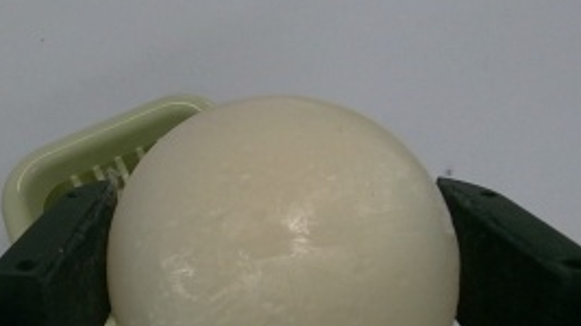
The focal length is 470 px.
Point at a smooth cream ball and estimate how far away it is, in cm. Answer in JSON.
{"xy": [286, 261], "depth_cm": 7.2}
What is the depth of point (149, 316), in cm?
7.4
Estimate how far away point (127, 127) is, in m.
0.17
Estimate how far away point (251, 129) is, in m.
0.08
